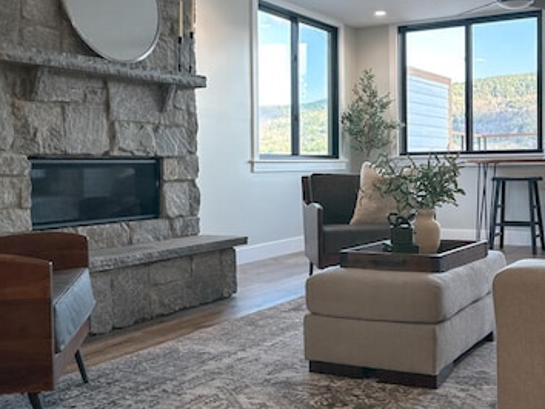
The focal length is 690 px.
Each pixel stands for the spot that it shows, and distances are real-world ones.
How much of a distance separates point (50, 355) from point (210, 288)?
2389 mm

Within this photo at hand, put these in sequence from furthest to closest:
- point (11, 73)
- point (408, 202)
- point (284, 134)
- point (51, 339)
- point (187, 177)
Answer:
point (284, 134), point (187, 177), point (11, 73), point (408, 202), point (51, 339)

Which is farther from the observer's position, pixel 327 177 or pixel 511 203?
pixel 511 203

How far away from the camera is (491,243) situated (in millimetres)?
7119

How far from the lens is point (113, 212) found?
439 centimetres

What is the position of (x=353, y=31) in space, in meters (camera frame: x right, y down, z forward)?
(0.98, -2.09, 8.27)

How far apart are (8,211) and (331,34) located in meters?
5.07

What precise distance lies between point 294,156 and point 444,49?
231cm

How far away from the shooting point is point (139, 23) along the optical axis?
442 centimetres

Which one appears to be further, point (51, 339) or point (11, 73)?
point (11, 73)

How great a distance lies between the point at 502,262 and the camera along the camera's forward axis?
3.28 m

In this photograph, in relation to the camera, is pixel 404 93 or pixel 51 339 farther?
pixel 404 93

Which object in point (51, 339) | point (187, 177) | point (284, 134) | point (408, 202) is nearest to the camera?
point (51, 339)

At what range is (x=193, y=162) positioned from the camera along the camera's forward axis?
493 centimetres

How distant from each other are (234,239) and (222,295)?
1.28ft

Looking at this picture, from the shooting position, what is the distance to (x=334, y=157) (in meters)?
7.91

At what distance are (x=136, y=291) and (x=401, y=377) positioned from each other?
1822 mm

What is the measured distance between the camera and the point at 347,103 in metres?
8.13

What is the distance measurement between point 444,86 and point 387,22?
3.31 feet

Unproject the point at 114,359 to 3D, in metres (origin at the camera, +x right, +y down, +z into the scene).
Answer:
(-0.71, 0.71, 3.25)

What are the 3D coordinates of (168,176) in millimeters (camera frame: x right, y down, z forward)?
(-690, -193, 4706)

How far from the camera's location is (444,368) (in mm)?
2683

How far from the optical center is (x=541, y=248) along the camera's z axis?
22.1 ft
